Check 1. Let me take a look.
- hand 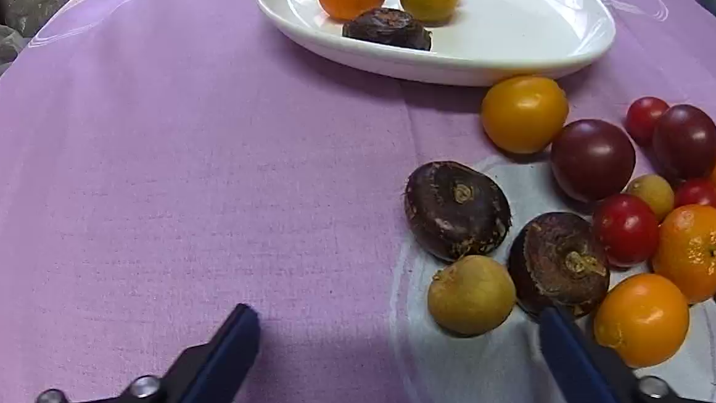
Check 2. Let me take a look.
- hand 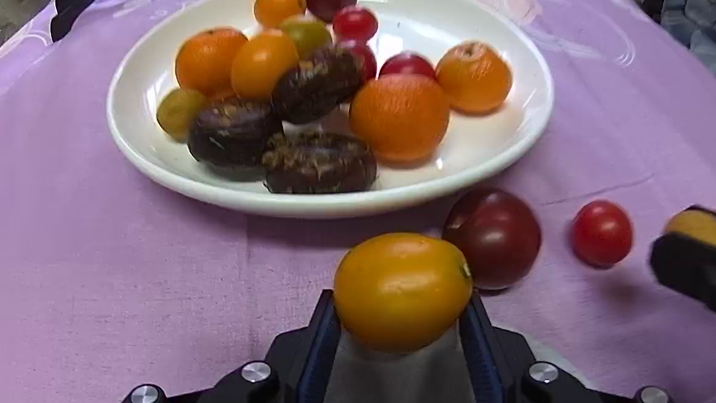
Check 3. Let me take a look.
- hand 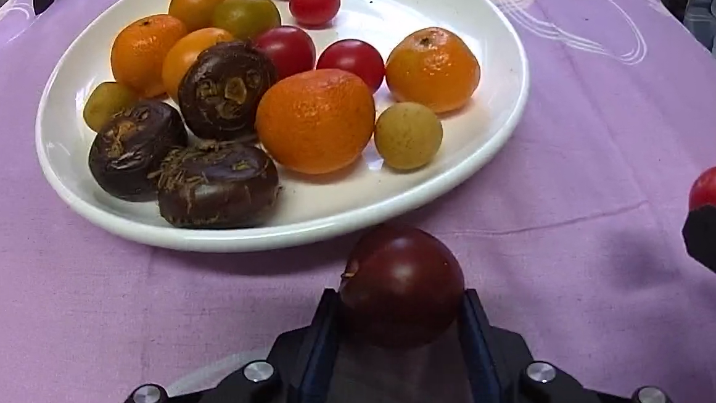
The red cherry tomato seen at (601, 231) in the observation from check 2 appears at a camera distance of fifteen centimetres.
